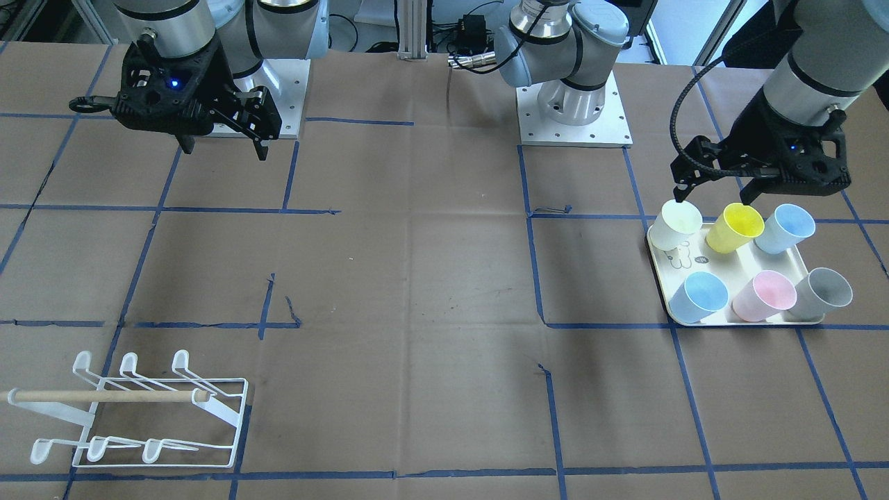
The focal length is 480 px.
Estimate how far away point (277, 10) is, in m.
0.885
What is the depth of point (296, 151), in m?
1.039
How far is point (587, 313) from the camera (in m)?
0.887
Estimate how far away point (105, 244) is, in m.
0.903
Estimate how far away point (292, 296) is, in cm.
87.0
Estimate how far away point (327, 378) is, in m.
0.801
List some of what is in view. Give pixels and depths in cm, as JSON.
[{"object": "aluminium frame post", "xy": [412, 14], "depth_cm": 109.0}, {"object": "pink plastic cup", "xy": [769, 293], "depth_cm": 87.4}, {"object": "yellow plastic cup", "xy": [736, 226], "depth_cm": 93.1}, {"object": "white plastic cup", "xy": [676, 220], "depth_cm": 94.3}, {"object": "grey plastic cup", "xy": [824, 289], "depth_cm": 87.9}, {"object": "cream plastic tray", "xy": [734, 267], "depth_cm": 94.3}]
